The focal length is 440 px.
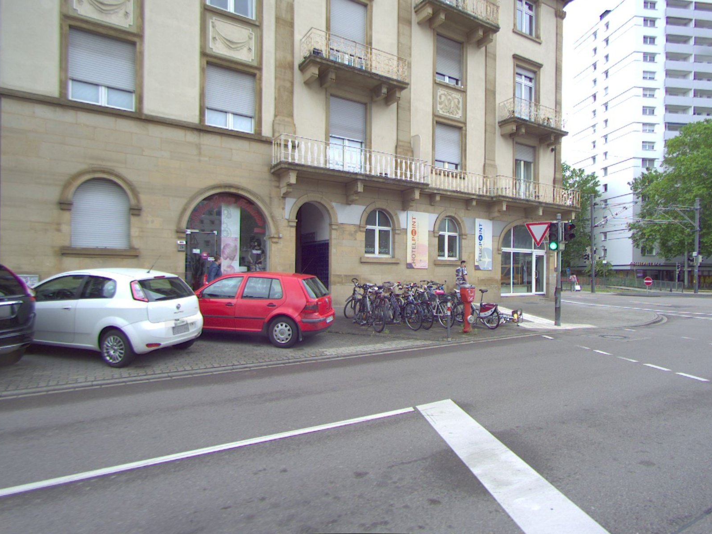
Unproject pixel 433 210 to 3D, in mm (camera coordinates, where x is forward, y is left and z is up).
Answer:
(18338, -3240, 2295)

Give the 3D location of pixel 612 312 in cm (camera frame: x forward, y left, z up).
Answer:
(1646, -973, -165)

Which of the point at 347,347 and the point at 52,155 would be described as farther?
the point at 52,155

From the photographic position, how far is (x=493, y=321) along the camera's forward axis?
11.7 m

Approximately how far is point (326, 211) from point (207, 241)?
6283mm

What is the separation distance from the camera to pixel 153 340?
279 inches

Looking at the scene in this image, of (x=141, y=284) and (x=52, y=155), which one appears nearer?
(x=141, y=284)

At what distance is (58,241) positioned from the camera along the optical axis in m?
11.6

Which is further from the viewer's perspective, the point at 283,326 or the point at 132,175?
the point at 132,175

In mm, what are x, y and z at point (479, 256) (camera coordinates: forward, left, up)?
(19776, -5621, 429)

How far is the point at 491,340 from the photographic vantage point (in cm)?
1000

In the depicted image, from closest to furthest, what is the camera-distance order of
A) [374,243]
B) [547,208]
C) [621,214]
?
[374,243], [547,208], [621,214]

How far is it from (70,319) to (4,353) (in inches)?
38.8

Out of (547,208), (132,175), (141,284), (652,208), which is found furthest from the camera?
(652,208)

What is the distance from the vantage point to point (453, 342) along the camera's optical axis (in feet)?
31.7

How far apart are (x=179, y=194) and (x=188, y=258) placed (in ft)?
19.6

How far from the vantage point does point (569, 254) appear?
255ft

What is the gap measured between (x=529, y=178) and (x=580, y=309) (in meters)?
7.55

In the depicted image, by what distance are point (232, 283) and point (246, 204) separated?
4.58 m

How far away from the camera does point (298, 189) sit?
1514 cm

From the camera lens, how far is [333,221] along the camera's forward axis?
15752mm

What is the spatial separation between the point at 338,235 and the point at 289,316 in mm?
7572

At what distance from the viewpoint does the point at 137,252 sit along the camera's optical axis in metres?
12.5
